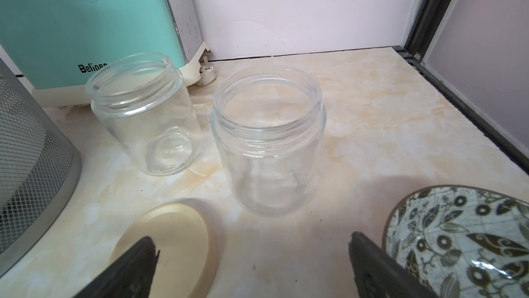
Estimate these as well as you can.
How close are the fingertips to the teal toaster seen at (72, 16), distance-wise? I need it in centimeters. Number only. 35.1
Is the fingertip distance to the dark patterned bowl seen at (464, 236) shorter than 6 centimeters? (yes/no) No.
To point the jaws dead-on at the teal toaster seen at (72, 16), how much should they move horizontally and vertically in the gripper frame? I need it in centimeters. left: 24.1, up: 9.8
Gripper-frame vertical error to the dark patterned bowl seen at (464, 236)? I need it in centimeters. down: 3.3
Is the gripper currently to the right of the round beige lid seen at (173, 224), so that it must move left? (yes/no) Yes.
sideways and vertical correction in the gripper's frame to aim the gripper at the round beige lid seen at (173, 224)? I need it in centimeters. left: 7.0, down: 5.7
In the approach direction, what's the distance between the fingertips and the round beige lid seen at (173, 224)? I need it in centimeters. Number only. 6.0
